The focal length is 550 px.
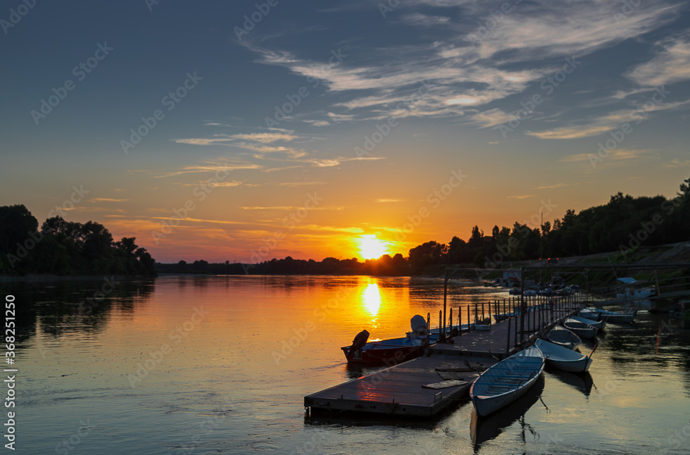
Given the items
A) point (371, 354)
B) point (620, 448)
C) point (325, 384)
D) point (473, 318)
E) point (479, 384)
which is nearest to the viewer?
point (620, 448)

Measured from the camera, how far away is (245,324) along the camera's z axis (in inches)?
2298

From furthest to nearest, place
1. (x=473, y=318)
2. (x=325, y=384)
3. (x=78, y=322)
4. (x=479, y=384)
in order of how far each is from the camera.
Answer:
(x=473, y=318), (x=78, y=322), (x=325, y=384), (x=479, y=384)

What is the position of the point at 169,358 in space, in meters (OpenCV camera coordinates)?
(-11.98, 8.97, 37.29)

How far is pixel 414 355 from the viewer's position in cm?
3612

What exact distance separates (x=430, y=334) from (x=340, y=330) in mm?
14456

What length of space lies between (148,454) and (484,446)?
459 inches

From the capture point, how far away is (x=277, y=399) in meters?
26.0

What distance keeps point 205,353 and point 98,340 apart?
11524 mm

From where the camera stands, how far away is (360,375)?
1272 inches

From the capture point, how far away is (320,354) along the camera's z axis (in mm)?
39608

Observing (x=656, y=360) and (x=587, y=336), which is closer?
(x=656, y=360)

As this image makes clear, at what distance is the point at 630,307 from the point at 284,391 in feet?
215

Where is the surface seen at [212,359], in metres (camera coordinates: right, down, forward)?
(-8.96, 8.93, 36.91)

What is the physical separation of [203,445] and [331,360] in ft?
59.7

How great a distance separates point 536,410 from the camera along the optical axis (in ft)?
80.7

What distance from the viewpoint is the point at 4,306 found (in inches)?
2821

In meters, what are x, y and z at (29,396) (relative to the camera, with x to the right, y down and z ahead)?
(-14.93, 8.01, 25.86)

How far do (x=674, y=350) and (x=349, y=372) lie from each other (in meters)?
25.2

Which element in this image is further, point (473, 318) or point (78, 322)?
point (473, 318)

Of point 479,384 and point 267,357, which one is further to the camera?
point 267,357

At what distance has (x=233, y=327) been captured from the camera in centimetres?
5557

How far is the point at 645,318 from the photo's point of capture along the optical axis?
65819 mm
